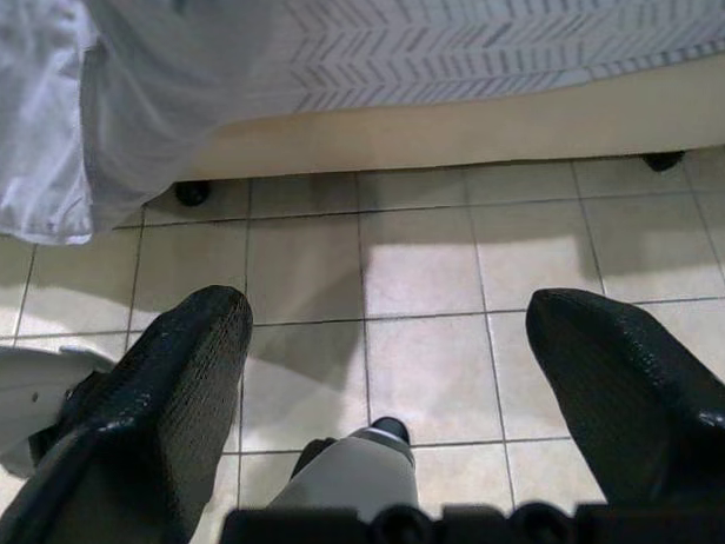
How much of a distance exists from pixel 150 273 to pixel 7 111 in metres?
0.334

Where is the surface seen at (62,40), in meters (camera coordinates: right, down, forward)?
(-0.249, -0.192, 0.390)

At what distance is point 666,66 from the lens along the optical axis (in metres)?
0.524

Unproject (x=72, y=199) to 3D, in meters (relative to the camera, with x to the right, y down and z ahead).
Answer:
(-0.269, -0.067, 0.436)

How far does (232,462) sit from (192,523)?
0.636 meters

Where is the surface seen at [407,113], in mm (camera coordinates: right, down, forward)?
(53, -186, 556)

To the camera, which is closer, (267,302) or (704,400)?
(704,400)

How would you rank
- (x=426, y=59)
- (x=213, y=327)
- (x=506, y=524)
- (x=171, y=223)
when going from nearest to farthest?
(x=506, y=524)
(x=213, y=327)
(x=426, y=59)
(x=171, y=223)

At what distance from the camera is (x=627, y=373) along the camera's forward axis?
0.069 meters

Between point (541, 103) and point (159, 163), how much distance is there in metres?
0.429

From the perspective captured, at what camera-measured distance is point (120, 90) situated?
35.9cm

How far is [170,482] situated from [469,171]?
0.746 metres

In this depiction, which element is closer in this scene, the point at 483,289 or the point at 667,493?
the point at 667,493

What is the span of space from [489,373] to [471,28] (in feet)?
1.435

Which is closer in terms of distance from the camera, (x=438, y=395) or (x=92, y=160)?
(x=92, y=160)

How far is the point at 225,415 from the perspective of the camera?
3.34 inches

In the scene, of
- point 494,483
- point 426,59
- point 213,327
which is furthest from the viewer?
point 494,483

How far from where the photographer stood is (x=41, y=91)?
16.53 inches

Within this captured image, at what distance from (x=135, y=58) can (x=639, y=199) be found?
0.718 meters

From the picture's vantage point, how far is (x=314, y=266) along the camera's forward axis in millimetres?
724

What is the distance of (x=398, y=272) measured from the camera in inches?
28.09

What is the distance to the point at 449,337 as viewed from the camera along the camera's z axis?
2.239 feet

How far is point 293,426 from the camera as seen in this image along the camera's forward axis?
656 mm
